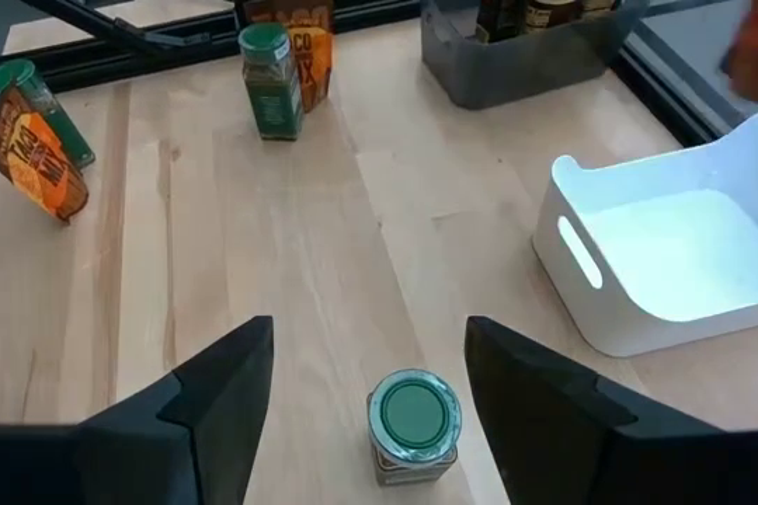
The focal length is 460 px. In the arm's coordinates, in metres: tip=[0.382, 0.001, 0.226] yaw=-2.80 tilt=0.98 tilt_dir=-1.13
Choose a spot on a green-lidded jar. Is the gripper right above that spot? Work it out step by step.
Green-lidded jar: pixel (413, 420)
Spot straight below the gripper: (388, 446)
Error right in the picture ≈ 0.013 m
Error up in the picture ≈ 0.011 m
Picture right, in the arm's axes = (cos(yaw), sin(yaw)) = (cos(-2.80), sin(-2.80)) = (-0.942, -0.335)
Picture up, in the arm's axes = (-sin(yaw), cos(yaw)) = (0.335, -0.942)
Move = error right × picture right + error up × picture up = 0.013 × (-0.942, -0.335) + 0.011 × (0.335, -0.942) = (-0.009, -0.015) m
Goal = tip + move = (0.382, 0.001) + (-0.009, -0.015) = (0.373, -0.014) m
Length of the move = √((-0.009)² + (-0.015)²) = 0.017 m
Lined up (within 0.02 m)? 0.017 < 0.02, so yes
